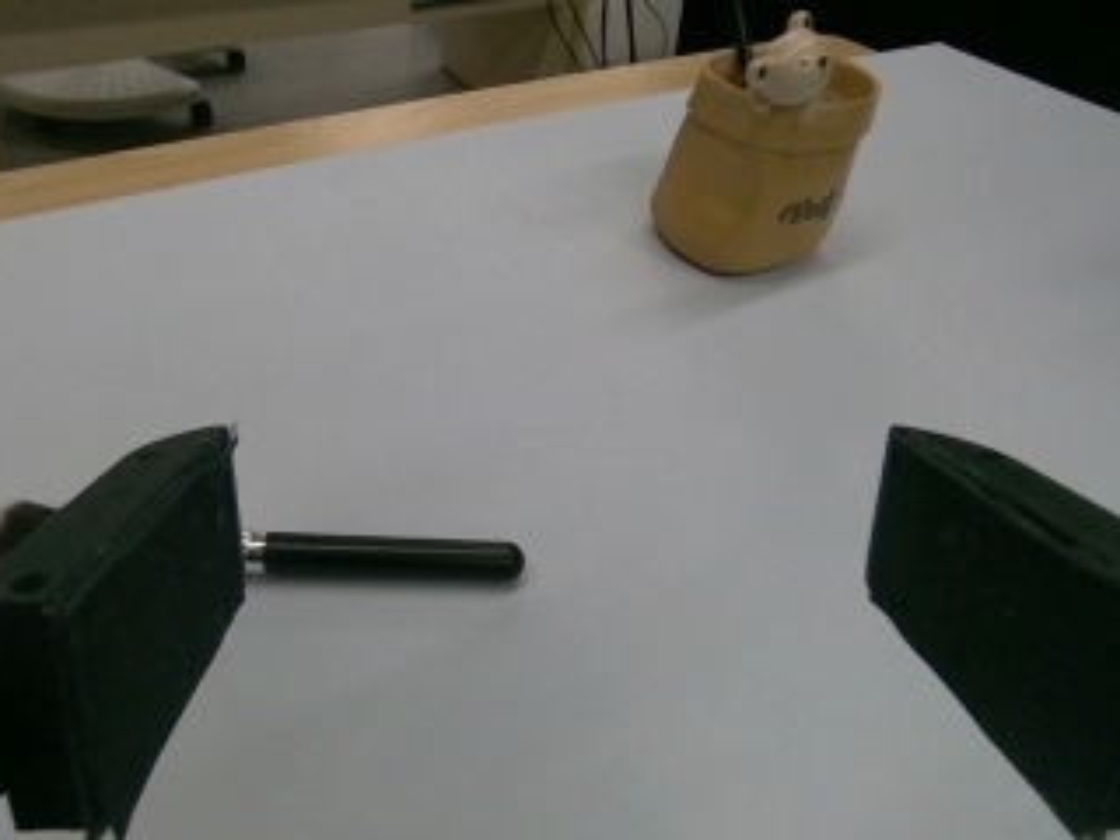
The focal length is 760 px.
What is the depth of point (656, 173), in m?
0.41
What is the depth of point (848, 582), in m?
0.23
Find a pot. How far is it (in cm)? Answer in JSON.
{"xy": [764, 173], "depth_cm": 30.8}
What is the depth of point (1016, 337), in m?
0.32
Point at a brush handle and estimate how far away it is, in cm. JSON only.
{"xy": [390, 561], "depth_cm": 21.7}
